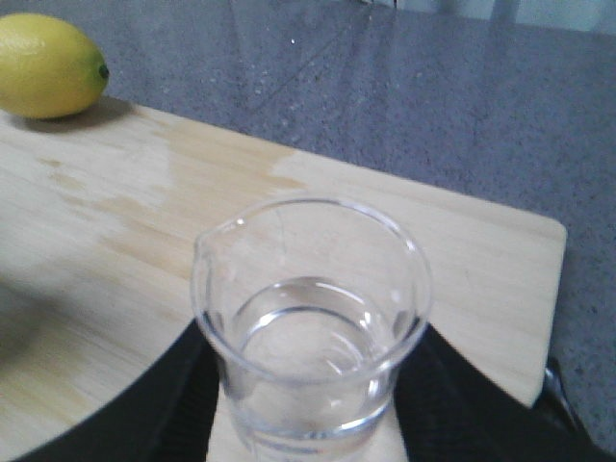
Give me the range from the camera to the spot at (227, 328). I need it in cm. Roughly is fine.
12 centimeters

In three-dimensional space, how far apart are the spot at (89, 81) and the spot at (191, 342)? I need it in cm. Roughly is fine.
26 centimeters

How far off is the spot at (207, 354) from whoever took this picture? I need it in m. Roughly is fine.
0.10 meters

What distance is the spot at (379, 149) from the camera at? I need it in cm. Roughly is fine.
33 centimeters

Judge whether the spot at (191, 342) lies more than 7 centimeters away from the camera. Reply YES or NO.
YES

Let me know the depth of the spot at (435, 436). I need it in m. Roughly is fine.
0.09 meters

